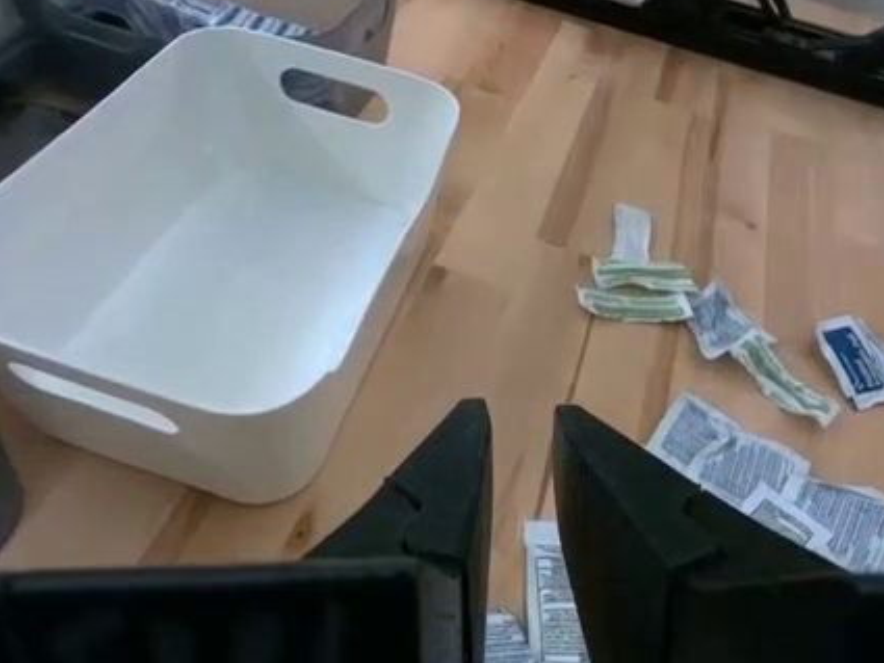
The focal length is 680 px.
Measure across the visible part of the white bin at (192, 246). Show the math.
True size ≈ 21.1 cm
Opposite edges: (76, 445), (268, 34)
Size in the image = √((268 - 76)² + (445 - 34)²) = 454 px
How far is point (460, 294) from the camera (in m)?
0.393
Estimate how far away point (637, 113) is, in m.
0.558
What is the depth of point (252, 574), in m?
0.036
